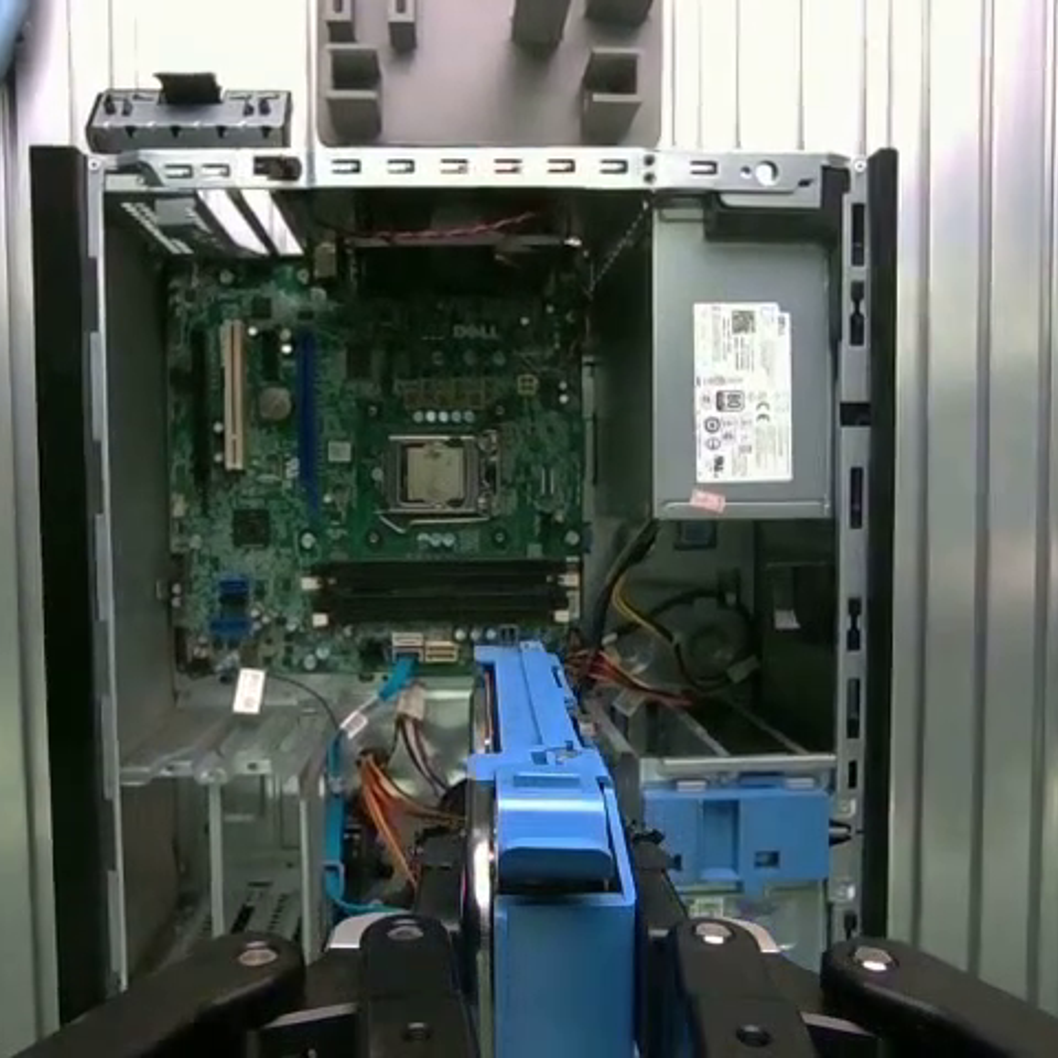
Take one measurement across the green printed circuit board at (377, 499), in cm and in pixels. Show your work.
Actual size ≈ 22.0 cm
Edges: (375, 296), (380, 668)
Apparent size = sqrt((380 - 375)^2 + (668 - 296)^2) = 372 px
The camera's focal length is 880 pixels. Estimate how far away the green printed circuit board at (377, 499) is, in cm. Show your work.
Depth = focal length * actual size / apparent size = 880 * 22.0 / 372 = 52.0 cm
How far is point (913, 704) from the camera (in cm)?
55.3
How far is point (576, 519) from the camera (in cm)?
52.2
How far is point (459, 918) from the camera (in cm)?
12.6
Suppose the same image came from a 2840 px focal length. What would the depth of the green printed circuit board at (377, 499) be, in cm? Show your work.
Depth = focal length * actual size / apparent size = 2840 * 22.0 / 372 = 168.0 cm
